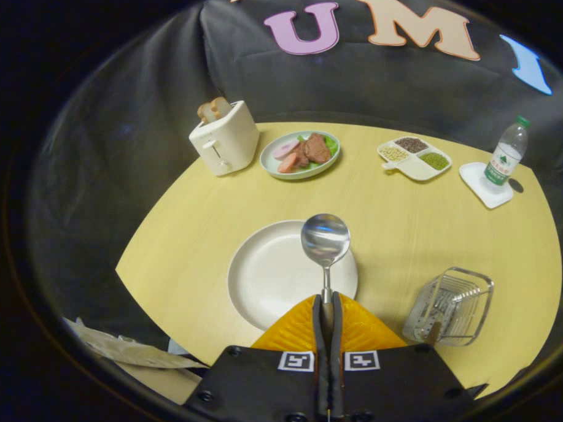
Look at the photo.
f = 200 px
Looking at this photo, is pixel 330,111 farther from the camera than the plate at 264,275? Answer yes or no.
yes
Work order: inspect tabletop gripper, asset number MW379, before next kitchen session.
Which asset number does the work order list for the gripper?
The work order lists asset number MW379.
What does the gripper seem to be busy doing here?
It is holding a spoon over the table, perhaps to scoop or serve some food.
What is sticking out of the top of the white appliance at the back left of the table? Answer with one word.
Bread
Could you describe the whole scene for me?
A gripper holds a metal utensil over a pale yellow table set with an empty white plate, a dish of meat and greens, a divided dish of small grains or beans, and a wire basket. A white toaster with bread stands at the back left, and a bottle with a green cap sits on a small white dish at the right. Behind the table hangs a dark cloth with large colourful letters on it.
